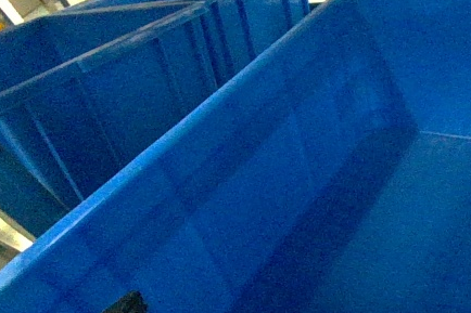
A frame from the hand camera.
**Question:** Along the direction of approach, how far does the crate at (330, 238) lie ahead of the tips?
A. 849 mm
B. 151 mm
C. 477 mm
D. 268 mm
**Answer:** D

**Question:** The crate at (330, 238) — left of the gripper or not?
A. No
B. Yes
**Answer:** A

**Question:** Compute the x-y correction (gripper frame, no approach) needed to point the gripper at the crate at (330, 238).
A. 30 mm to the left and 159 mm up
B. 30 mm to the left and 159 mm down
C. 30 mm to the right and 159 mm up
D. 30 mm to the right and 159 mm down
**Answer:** D

